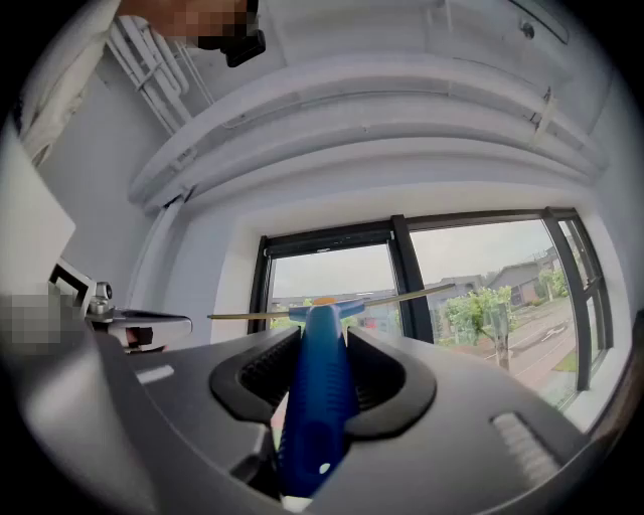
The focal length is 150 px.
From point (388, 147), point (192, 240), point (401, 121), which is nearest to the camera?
point (401, 121)

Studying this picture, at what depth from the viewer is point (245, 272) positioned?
2.743 ft

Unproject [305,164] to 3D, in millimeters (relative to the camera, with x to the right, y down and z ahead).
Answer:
(-109, -500, 770)

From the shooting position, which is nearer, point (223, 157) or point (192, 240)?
point (223, 157)

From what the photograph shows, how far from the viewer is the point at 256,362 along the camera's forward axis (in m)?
0.052

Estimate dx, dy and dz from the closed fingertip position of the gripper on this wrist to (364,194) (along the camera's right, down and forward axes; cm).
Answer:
(20.5, -35.1, 61.1)

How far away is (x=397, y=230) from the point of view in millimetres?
823

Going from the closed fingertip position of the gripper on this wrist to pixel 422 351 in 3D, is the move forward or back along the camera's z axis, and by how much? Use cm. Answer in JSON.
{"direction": "back", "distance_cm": 5.3}

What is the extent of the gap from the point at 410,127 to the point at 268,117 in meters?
0.694

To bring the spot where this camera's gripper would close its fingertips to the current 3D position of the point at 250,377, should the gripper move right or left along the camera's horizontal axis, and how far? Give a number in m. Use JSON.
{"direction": "left", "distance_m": 0.023}

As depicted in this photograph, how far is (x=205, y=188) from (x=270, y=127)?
69.2cm

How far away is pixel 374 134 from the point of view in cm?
60.4

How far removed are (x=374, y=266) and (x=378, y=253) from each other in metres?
0.083

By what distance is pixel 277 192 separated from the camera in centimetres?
80.6

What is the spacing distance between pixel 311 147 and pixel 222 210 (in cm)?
70.0

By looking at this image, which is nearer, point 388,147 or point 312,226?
point 388,147

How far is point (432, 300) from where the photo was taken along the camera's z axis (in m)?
0.723

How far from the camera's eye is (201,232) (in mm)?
861

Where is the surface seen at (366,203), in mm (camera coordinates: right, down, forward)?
(224, -272, 779)

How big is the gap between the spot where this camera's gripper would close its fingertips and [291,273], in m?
0.959

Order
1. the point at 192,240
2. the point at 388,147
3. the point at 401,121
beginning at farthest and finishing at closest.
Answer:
the point at 192,240 → the point at 388,147 → the point at 401,121

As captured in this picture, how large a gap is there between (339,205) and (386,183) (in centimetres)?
26.7

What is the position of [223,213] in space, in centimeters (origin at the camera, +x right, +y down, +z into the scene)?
(-66.2, -26.5, 87.1)

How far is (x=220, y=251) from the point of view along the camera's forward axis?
2.378 ft

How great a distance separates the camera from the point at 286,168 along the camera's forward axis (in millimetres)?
787

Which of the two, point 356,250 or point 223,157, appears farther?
point 356,250

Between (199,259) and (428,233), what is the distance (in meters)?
1.429
